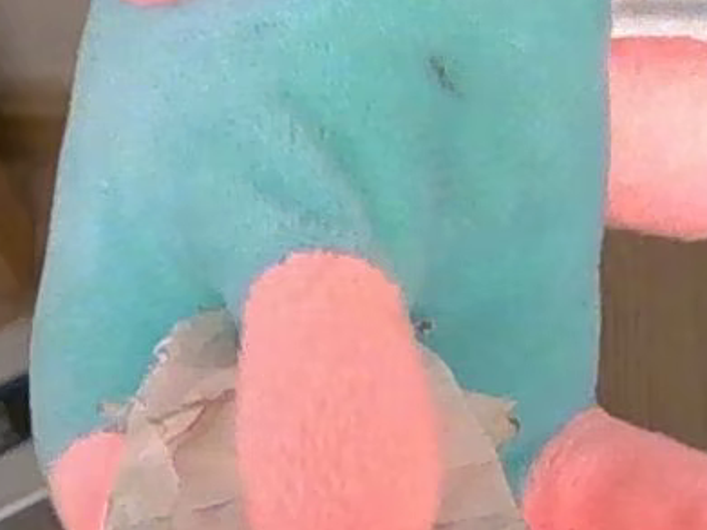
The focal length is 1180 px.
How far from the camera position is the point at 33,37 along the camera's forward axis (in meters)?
0.69

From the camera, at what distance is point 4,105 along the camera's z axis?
2.454ft

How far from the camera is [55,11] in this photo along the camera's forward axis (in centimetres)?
66.8

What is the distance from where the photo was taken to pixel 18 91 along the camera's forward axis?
737 millimetres
